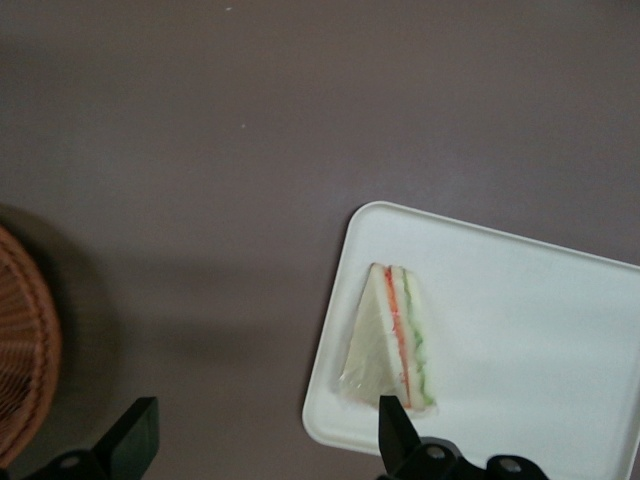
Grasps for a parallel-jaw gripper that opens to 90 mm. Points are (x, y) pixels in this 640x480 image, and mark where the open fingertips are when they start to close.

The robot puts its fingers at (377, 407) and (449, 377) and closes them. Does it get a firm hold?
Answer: Yes

